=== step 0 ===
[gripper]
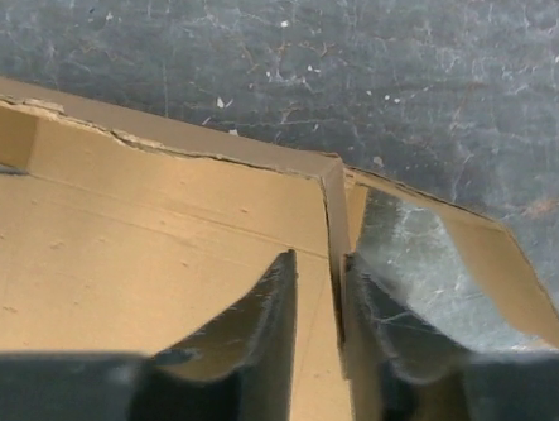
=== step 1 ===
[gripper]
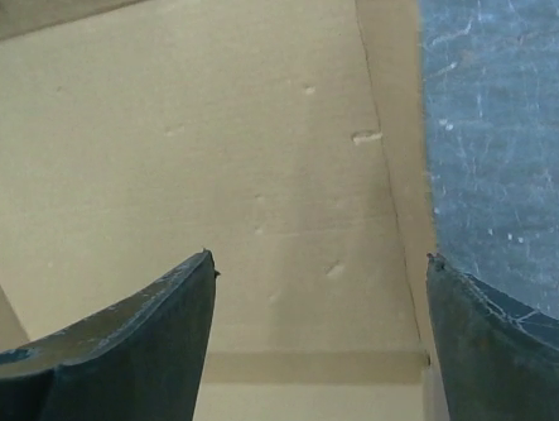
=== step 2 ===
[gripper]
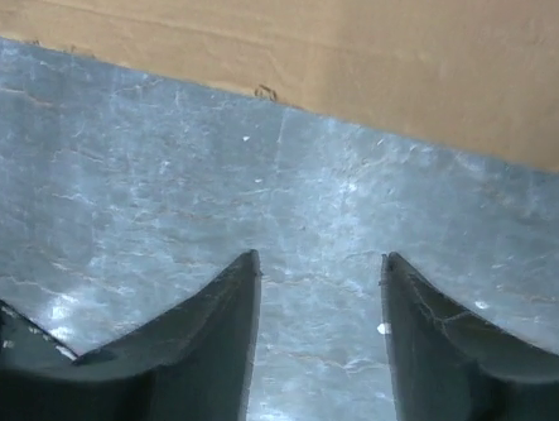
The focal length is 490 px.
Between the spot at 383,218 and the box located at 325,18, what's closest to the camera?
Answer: The box located at 325,18
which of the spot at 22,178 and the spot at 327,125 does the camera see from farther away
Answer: The spot at 22,178
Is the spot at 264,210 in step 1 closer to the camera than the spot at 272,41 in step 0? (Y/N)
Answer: Y
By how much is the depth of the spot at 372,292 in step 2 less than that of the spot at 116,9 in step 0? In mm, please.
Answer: 117 mm
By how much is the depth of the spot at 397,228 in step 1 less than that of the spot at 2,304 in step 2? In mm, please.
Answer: 249 mm
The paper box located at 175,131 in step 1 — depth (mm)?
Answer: 221 mm
